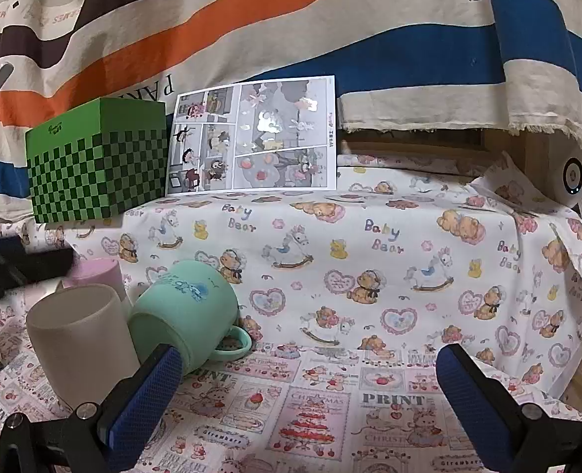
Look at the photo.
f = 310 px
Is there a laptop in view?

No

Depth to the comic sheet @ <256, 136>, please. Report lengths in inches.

About 14.7 inches

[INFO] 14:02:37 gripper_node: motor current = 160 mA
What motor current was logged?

160 mA

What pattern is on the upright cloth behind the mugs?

It has teddy bears, rocking horses, hearts and the word "Baby" on a white background.

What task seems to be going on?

Handling or arranging mugs

